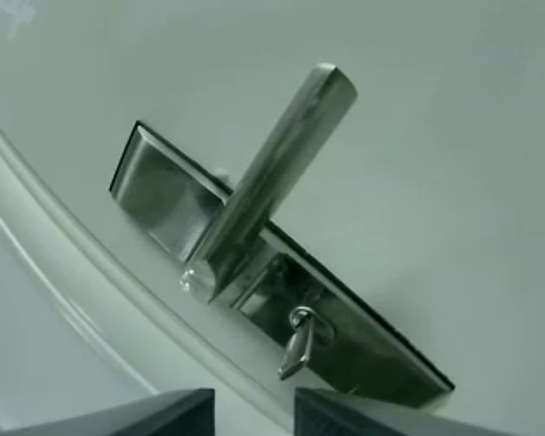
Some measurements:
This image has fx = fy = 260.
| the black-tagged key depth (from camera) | No black-tagged key visible. |
| camera depth of the lever handle at pixel (x=278, y=170) | 10.8 cm. |
| door lock pixel | (x=364, y=347) |
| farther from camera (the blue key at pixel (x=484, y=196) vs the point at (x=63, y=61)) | No blue key in view. |
